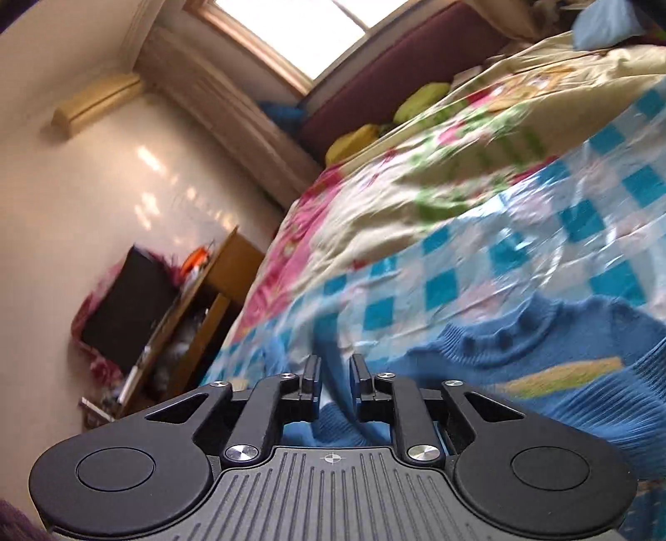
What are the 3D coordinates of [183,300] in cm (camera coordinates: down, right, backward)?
(6.6, -71.7, -136.2)

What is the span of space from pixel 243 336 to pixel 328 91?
1.898 meters

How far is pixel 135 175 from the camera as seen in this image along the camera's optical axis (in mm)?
1714

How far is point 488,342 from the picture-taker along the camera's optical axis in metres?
0.288

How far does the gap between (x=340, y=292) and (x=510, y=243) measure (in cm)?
31.9

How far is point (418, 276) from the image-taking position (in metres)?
0.465

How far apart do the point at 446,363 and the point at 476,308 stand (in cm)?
8.0

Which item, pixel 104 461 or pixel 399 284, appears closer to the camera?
pixel 104 461

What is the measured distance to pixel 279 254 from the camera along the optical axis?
3.479 feet

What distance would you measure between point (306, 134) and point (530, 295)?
220.7 cm

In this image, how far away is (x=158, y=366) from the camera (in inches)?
46.94

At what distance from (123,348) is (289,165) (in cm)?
168.1

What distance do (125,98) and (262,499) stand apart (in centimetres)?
282.3

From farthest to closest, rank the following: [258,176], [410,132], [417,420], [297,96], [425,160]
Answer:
[258,176], [297,96], [410,132], [425,160], [417,420]

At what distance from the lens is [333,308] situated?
1.823 feet

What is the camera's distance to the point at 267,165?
220.5cm

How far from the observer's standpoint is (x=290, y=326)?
0.609 metres

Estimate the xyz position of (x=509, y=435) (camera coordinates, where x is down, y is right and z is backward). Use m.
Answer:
(0.034, 0.040, -0.056)

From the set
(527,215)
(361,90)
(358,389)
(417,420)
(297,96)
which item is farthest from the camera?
(297,96)

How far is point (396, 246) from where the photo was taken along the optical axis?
55.4cm

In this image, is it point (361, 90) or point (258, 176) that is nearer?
point (361, 90)

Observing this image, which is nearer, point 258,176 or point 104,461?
point 104,461

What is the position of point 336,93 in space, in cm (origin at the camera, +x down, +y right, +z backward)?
(-133.2, 1.9, -185.3)
